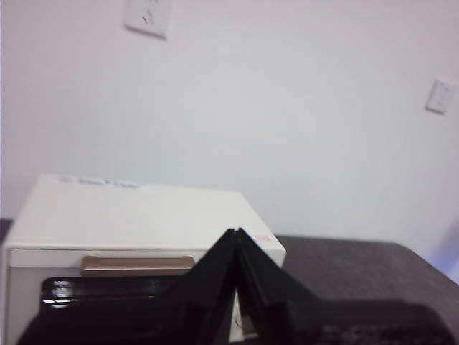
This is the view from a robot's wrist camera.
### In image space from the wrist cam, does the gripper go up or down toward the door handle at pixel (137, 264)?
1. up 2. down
2

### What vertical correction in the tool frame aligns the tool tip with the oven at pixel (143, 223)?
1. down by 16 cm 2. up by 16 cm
1

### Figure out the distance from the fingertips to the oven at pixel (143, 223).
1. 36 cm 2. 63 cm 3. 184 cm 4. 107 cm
1

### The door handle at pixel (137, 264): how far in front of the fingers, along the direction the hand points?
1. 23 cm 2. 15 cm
1

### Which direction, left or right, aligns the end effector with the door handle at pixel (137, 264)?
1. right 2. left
2

